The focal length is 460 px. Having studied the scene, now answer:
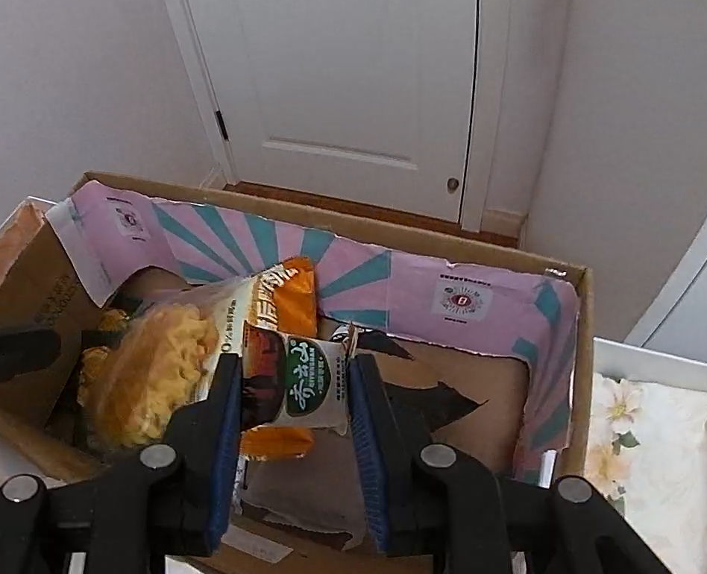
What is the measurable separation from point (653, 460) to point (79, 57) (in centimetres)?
116.3

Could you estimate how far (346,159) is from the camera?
129.1cm

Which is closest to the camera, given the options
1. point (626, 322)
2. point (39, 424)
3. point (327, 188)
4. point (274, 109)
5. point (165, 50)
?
point (39, 424)

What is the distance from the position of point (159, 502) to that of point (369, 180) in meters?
1.315

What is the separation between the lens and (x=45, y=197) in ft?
2.771

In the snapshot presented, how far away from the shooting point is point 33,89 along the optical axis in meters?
0.714

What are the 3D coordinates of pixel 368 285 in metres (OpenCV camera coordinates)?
(0.008, -0.001, 0.247)

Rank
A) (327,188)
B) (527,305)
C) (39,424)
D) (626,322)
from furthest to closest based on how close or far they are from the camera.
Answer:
(327,188)
(626,322)
(39,424)
(527,305)

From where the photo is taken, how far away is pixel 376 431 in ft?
0.299

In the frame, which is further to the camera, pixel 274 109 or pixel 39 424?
pixel 274 109

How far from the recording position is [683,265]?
0.218 meters

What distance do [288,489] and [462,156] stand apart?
42.41 inches

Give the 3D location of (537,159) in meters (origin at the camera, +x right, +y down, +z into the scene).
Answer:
(0.480, -0.316, 1.078)

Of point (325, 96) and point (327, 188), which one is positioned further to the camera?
point (327, 188)

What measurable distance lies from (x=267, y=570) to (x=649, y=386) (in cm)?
25.7

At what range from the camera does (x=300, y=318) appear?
248 millimetres

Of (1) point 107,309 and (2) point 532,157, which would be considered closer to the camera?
(1) point 107,309

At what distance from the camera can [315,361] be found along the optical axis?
122 mm

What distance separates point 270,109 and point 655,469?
1.244m

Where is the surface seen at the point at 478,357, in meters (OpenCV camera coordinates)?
(0.077, 0.043, 0.272)

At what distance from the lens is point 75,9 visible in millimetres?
729

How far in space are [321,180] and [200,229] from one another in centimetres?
117.4

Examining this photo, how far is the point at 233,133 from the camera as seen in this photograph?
1.340 metres
